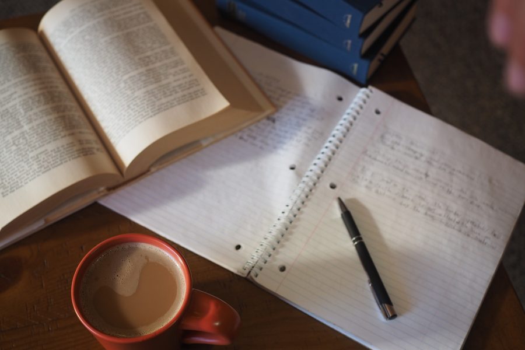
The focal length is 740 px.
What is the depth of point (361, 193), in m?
0.799
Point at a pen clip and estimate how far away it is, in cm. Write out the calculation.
Location: (383, 306)
Endpoints: (368, 280), (392, 319)
Span in the image = √((392 - 368)² + (319 - 280)²) = 46 px
True span ≈ 4.5 cm
Distance = focal length × true span / span in the image = 740 × 4.5 / 46 = 72.4 cm
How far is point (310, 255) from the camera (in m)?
0.757
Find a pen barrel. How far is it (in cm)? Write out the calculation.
Location: (372, 273)
Endpoints: (357, 240), (386, 303)
Span in the image = √((386 - 357)² + (303 - 240)²) = 69 px
True span ≈ 7.0 cm
Distance = focal length × true span / span in the image = 740 × 7.0 / 69 = 75.1 cm
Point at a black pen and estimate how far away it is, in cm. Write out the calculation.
Location: (367, 265)
Endpoints: (338, 197), (392, 318)
Span in the image = √((392 - 338)² + (318 - 197)²) = 133 px
True span ≈ 13.3 cm
Distance = focal length × true span / span in the image = 740 × 13.3 / 133 = 74.0 cm
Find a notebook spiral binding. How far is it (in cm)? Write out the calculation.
Location: (305, 185)
Endpoints: (251, 275), (368, 87)
Span in the image = √((368 - 251)² + (275 - 87)²) = 221 px
True span ≈ 23.8 cm
Distance = focal length × true span / span in the image = 740 × 23.8 / 221 = 79.7 cm
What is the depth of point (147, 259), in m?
0.661
